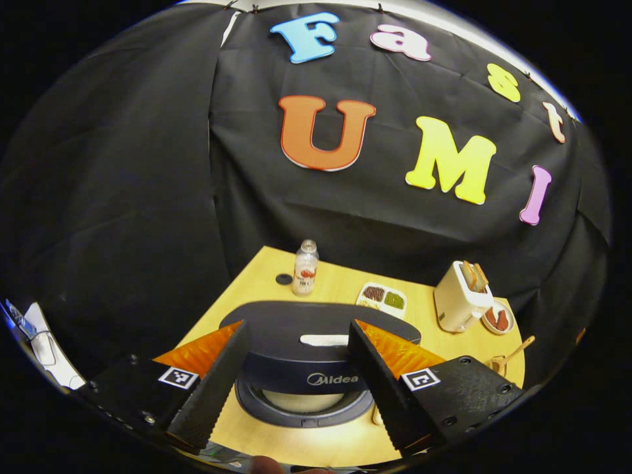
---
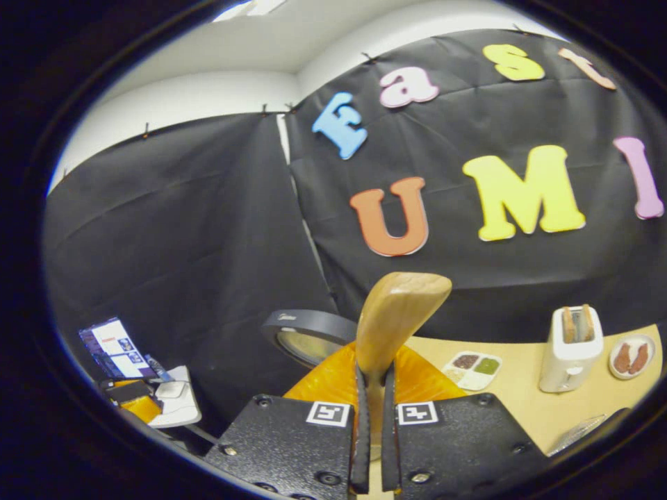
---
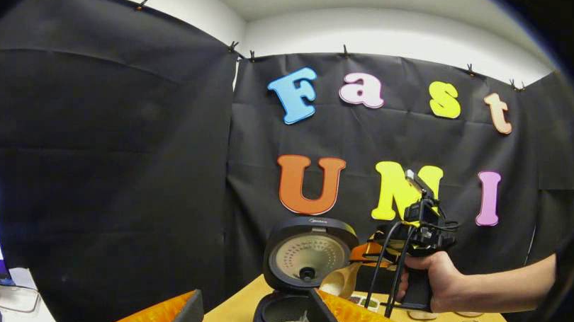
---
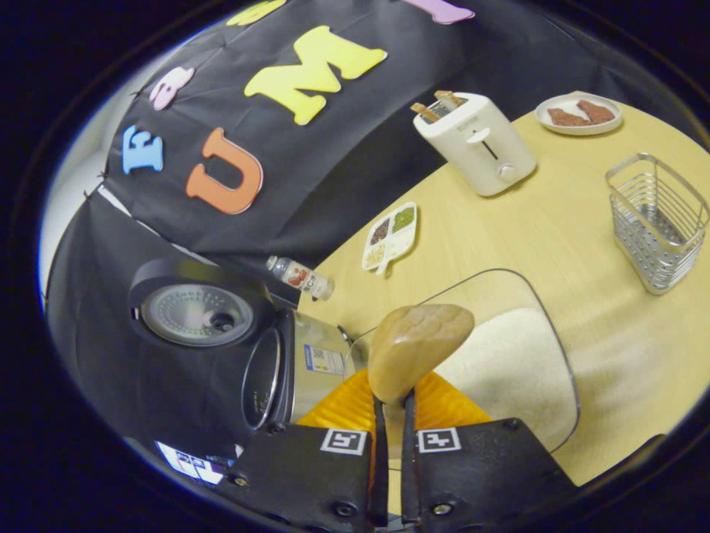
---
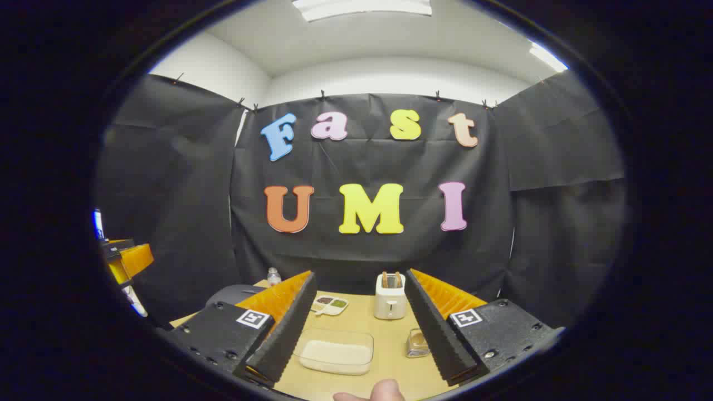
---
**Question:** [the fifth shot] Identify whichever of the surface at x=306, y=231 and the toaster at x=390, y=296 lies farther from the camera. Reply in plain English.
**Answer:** The surface at x=306, y=231, I'd say.

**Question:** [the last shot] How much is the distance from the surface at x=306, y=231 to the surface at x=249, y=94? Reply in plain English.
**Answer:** Close to 68.9 in.

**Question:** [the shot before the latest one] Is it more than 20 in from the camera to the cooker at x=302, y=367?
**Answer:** No.

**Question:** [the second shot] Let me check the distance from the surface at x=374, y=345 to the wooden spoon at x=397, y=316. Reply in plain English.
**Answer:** Roughly 0.8 in in a straight line.

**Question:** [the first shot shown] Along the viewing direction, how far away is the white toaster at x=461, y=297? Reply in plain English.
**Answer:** About 16.8 in.

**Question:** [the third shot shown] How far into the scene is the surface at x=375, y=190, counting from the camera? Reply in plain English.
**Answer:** The camera is 36.8 in from the surface at x=375, y=190.

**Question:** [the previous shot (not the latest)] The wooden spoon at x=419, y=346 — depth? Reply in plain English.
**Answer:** I'd say 2.9 in.

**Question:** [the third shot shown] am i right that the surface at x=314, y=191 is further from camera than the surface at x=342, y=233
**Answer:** Yes.

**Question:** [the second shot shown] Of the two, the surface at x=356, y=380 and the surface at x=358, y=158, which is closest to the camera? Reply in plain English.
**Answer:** Looks like the surface at x=356, y=380.

